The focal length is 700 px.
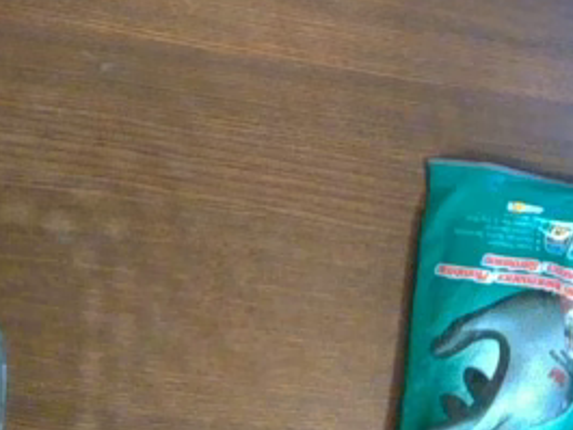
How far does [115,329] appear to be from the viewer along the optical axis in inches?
16.74

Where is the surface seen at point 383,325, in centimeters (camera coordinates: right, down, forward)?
(6.1, 6.9, 44.3)

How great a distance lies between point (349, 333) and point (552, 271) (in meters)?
0.13

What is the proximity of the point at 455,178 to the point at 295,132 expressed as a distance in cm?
10.7

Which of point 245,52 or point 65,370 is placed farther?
point 245,52

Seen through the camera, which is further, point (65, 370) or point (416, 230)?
point (416, 230)

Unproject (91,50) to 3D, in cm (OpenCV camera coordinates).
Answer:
(-12.6, -10.6, 45.2)

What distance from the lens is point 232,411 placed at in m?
0.42

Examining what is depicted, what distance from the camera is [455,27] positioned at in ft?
1.58

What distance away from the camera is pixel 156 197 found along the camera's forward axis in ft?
1.45

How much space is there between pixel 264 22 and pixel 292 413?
0.25m

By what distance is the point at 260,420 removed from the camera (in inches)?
16.76

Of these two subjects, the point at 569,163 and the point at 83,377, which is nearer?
the point at 83,377

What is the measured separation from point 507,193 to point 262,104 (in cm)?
16.5

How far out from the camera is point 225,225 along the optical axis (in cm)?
44.3

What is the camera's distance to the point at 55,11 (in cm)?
45.4

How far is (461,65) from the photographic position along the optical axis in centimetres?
47.8

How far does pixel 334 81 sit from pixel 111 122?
0.15 metres

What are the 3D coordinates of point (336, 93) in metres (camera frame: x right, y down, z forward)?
(0.032, -0.080, 0.465)

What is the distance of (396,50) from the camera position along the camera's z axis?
475mm

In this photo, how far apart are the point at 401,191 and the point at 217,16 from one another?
167mm
